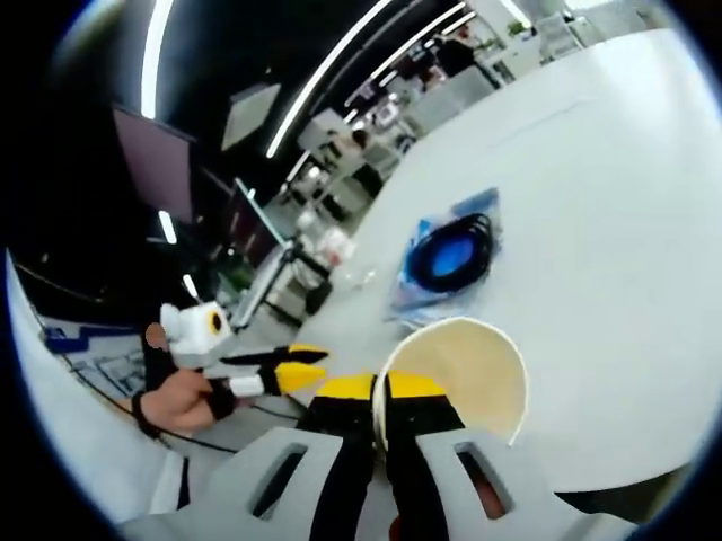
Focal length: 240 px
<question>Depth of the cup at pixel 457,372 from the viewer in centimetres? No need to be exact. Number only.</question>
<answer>12</answer>
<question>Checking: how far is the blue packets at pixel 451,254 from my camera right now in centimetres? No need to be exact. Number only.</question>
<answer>29</answer>
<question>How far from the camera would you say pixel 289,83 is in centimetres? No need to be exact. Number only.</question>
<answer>284</answer>
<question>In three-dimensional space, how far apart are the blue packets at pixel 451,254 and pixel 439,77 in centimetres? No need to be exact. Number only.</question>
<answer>304</answer>
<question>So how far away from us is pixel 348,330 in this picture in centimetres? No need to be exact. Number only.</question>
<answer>40</answer>
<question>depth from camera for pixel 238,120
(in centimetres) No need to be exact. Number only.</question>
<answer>245</answer>
